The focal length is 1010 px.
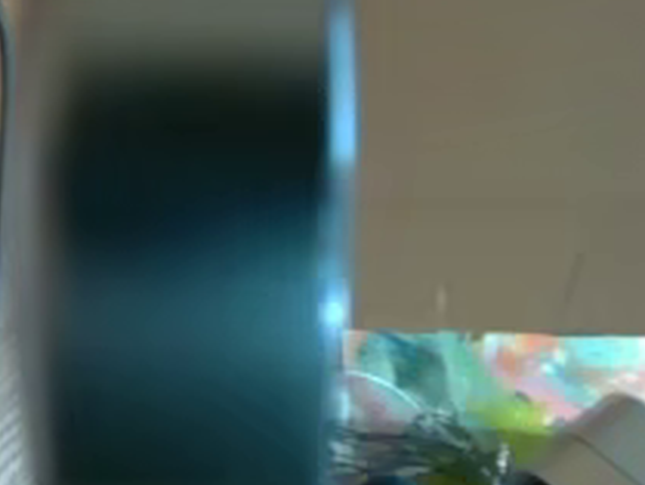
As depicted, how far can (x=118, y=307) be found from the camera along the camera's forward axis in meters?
0.05

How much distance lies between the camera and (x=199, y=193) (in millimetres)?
47

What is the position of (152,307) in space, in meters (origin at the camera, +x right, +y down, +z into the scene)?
(-0.008, 0.003, 0.048)

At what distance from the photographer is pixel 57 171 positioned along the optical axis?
0.153 feet

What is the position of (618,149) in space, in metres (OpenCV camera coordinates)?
(0.252, -0.082, 0.887)

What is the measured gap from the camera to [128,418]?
0.05m

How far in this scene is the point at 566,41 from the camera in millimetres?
855

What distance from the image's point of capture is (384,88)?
899 mm

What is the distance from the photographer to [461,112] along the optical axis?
2.941 ft

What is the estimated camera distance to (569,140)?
0.89 metres

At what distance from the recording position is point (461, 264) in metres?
0.96

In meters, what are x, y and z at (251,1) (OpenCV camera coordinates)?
(-0.004, -0.012, 0.050)
